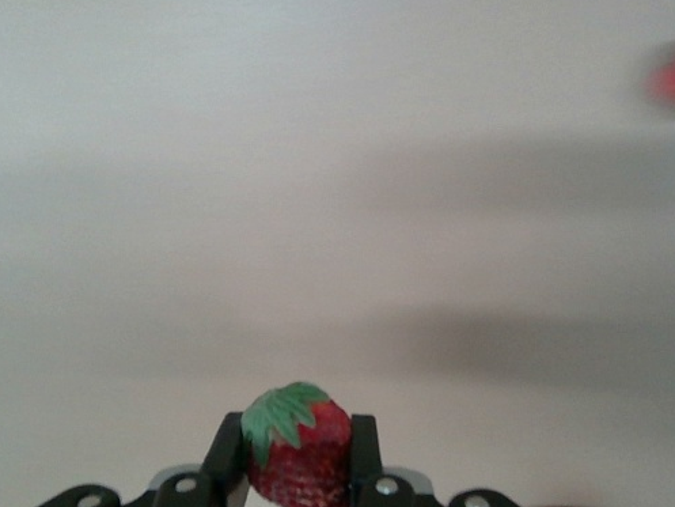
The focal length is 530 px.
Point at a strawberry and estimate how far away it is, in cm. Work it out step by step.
Position in the image: (303, 465)
Edge pixels: (250, 455), (348, 455)
Apparent span = 348 − 250 = 98 px
Physical span ≈ 2.6 cm
Depth = focal length × physical span / apparent span = 530 × 2.6 / 98 = 14.1 cm
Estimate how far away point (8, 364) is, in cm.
30.7
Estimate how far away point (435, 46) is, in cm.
21.6
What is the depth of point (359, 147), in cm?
23.4
